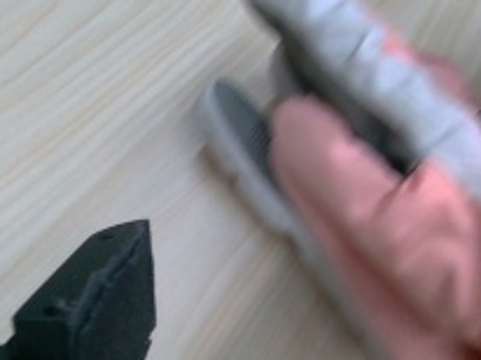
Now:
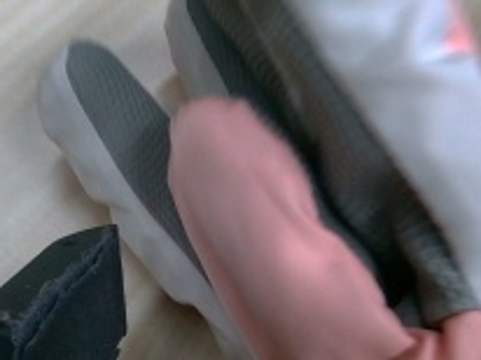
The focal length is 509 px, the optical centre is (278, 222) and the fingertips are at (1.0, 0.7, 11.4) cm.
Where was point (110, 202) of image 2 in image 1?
[237, 172]
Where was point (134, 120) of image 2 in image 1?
[251, 121]
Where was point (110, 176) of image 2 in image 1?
[237, 155]
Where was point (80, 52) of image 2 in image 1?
[223, 82]
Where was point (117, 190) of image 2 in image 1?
[241, 163]
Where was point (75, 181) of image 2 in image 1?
[214, 161]
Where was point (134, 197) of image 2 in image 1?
[252, 168]
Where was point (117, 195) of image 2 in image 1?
[241, 166]
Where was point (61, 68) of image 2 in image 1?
[209, 94]
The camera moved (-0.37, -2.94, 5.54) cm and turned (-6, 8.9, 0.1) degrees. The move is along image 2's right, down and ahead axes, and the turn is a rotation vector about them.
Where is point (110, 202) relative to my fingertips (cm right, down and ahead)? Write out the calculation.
Match in image 1: (237, 172)
Lens distortion: small
Corrected for the turn = (237, 172) rotated by (6, -8.9, -0.1) degrees = (154, 115)
Disparity in y = 115 - 202 = -87 px
Pixels from centre = 115 - 222 = -107 px
Depth = (focal length * move down - pixels from centre * move ahead) / disparity = (509 * (-2.94) - (-107) * 5.54) / (-87) = (-1496.46 - (-592.78)) / (-87) = -903.68 / (-87) = 10.4 cm
Right of the camera = (x - centre x) * depth / focal length = (110 - 278) * 10.4 / 509 = -3.4 cm
Down from the camera = (y - centre y) * depth / focal length = (202 - 222) * 10.4 / 509 = -0.4 cm
Offset = (right, down, depth) - fingertips = (-3.4, -0.4, 10.4) - (1.0, 0.7, 11.4) = (-4.4, -1.1, -1.0) cm
Between the fingers? maybe
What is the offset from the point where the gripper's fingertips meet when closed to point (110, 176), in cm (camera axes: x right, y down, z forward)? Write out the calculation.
Match in image 1: (237, 155)
Lens distortion: small
Corrected for the turn = (237, 155) rotated by (6, -8.9, -0.1) degrees = (154, 97)
Disparity in y = 97 - 176 = -79 px
Pixels from centre = 97 - 222 = -125 px
Depth = (focal length * move down - pixels from centre * move ahead) / disparity = (509 * (-2.94) - (-125) * 5.54) / (-79) = (-1496.46 - (-692.5)) / (-79) = -803.96 / (-79) = 10.2 cm
Right of the camera = (x - centre x) * depth / focal length = (110 - 278) * 10.2 / 509 = -3.4 cm
Down from the camera = (y - centre y) * depth / focal length = (176 - 222) * 10.2 / 509 = -0.9 cm
Offset = (right, down, depth) - fingertips = (-3.4, -0.9, 10.2) - (1.0, 0.7, 11.4) = (-4.4, -1.6, -1.2) cm
Between the fingers? no
